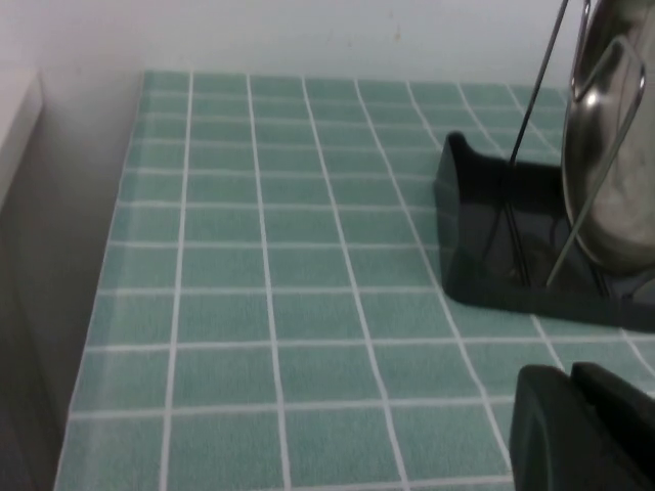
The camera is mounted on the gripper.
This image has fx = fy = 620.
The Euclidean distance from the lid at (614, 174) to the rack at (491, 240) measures 9 cm.
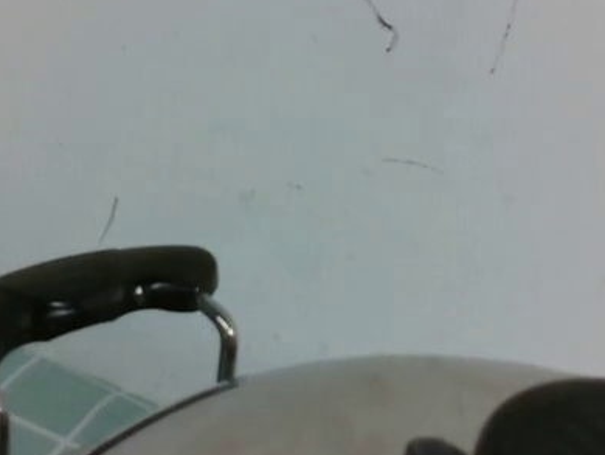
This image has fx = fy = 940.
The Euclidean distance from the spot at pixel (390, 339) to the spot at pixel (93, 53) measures 17 cm.
